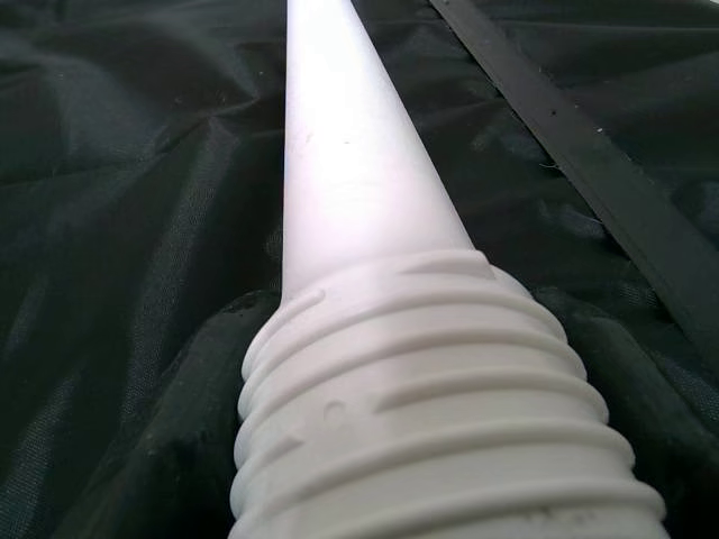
- the surface at [480, 57] depth beyond the surface at [230, 321] (meters): 0.124
- spatial distance the surface at [611, 411] to the surface at [197, 387] (meters): 0.058
- depth to the surface at [537, 318] (meters): 0.065
- measured depth of the surface at [197, 387] (meters): 0.063
